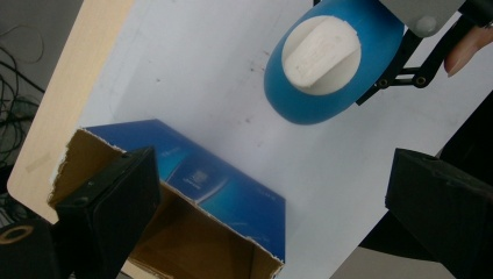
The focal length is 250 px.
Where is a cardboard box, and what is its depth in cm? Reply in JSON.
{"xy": [213, 238], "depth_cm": 37.2}
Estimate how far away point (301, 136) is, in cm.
38.7
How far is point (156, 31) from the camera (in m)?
0.39
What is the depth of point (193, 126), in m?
0.41
